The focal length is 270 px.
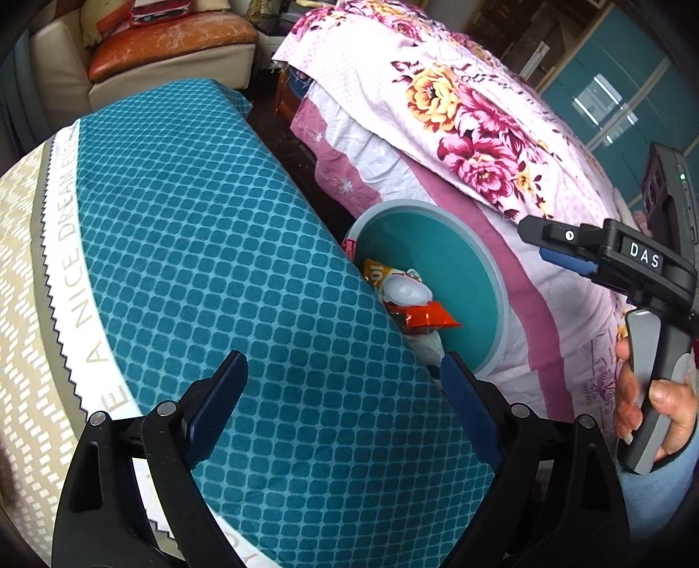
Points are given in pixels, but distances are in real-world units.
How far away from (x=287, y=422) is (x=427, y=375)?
0.332ft

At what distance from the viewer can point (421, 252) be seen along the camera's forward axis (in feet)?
1.310

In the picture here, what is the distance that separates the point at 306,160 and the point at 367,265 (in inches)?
27.65

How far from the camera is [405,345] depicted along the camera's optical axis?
182 mm

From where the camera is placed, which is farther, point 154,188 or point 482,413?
point 154,188

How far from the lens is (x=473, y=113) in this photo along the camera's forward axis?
0.301 metres

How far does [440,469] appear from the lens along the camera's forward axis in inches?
5.91

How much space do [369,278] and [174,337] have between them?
0.935 feet

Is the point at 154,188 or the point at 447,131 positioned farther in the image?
the point at 447,131

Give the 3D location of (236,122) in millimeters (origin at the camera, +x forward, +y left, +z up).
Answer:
(219, 106, 162)

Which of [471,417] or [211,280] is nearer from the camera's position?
[471,417]

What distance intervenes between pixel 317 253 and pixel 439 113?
31.6 cm

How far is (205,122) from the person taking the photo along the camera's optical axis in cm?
21.0

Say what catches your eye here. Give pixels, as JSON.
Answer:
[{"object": "light blue sleeve", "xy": [655, 489]}]

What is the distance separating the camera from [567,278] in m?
0.277

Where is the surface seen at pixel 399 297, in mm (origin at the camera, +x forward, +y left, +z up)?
(352, -77, -17)

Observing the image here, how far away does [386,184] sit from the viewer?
1.630 feet

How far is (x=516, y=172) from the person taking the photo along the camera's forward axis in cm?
28.4
